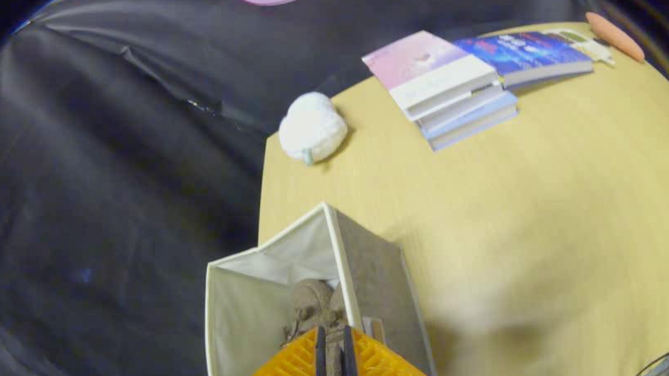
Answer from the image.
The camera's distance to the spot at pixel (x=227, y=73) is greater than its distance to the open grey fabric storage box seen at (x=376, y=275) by 480 millimeters.
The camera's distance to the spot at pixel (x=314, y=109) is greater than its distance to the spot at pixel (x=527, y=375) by 352 millimeters.
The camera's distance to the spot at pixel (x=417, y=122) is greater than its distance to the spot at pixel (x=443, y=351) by 137 millimeters.
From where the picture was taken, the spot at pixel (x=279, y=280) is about 364 millimeters away.
